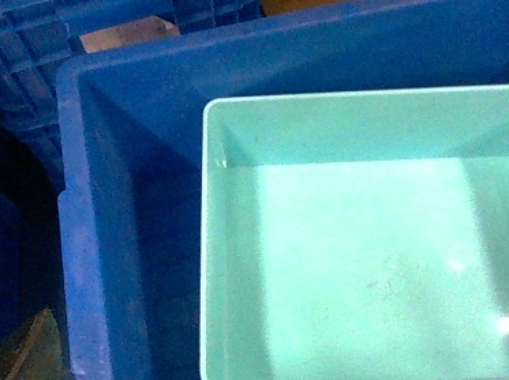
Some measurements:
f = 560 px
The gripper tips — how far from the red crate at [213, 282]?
no red crate visible
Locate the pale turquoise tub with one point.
[408, 237]
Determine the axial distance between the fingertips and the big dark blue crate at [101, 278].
roughly 0.191 m
